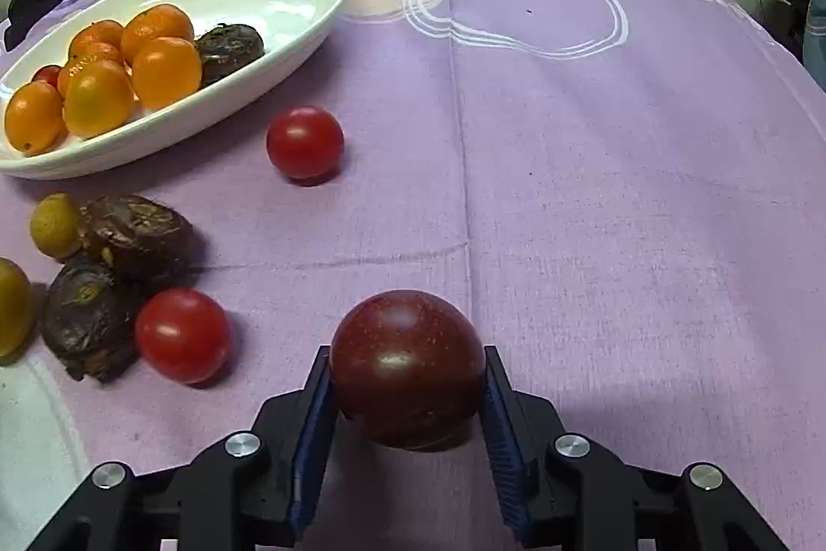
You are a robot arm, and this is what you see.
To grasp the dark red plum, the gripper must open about 3.5 centimeters.
